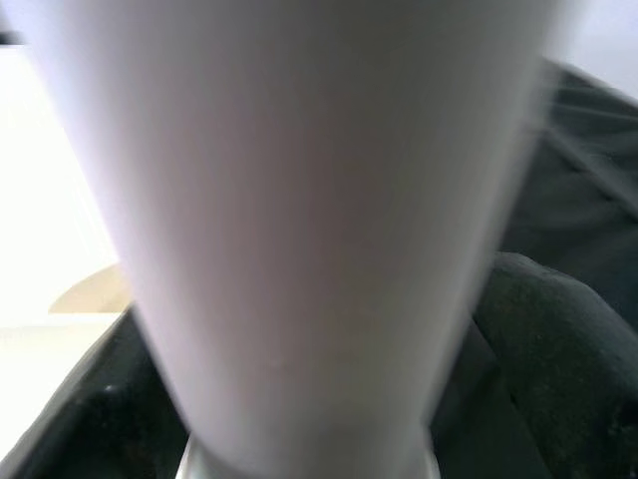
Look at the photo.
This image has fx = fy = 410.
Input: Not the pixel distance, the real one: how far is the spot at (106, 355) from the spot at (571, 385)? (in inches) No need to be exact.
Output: 3 inches.
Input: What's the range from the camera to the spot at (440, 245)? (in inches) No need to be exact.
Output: 2 inches.
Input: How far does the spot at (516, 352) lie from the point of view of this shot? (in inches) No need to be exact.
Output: 3 inches.
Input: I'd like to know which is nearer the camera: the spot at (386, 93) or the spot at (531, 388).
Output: The spot at (386, 93).
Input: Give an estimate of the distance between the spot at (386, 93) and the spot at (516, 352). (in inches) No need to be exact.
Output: 2 inches.
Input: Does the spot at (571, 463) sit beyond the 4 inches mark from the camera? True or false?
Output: False.
